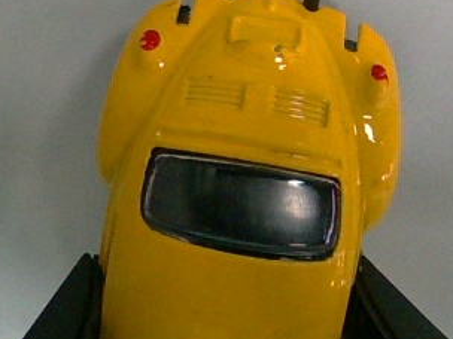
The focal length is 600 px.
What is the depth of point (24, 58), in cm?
11.4
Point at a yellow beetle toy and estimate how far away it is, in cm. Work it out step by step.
Pixel: (252, 109)
Endpoints: (106, 215), (360, 248)
Span in pixels = √((360 − 106)² + (248 − 215)²) = 256 px
Actual span ≈ 3.4 cm
Distance from the camera = focal length × actual span / span in pixels = 600 × 3.4 / 256 = 8.0 cm
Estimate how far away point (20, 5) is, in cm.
11.0
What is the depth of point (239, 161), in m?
0.076
